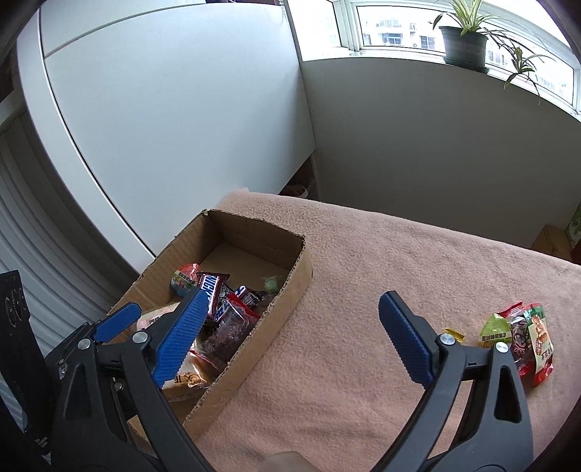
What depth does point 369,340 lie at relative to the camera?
0.188 meters

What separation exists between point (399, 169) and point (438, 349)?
0.692m

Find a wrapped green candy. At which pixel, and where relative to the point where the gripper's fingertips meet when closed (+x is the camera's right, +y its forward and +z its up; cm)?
(271, 283), offset (-2.3, 10.7, -2.2)

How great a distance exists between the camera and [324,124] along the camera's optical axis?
2.179 feet

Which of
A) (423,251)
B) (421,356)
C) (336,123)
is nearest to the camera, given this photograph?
(421,356)

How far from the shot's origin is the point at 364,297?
22.0cm

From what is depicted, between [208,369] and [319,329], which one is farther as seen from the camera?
[319,329]

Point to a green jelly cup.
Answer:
[496,332]

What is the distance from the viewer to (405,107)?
49.7cm

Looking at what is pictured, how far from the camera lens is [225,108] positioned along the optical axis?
1.220ft

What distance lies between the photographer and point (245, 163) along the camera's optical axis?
46.3cm

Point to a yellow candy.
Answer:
(454, 334)

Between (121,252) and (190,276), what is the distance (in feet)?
0.378

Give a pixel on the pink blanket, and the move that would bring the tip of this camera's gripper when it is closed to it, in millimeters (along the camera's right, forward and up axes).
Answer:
[363, 272], offset (80, 112, -13)

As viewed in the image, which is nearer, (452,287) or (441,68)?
(452,287)

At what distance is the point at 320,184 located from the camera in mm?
854

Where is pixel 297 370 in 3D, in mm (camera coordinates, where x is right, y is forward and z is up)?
(5, 181, -133)

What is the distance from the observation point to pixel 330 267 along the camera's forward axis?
0.257 metres

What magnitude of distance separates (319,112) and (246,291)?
2.031 ft

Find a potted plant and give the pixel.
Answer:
[465, 44]

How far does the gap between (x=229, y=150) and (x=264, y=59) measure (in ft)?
0.829

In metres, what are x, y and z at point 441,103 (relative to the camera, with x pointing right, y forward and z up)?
(0.401, 0.431, 0.339)

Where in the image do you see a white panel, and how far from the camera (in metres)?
(163, 127), 0.275 metres
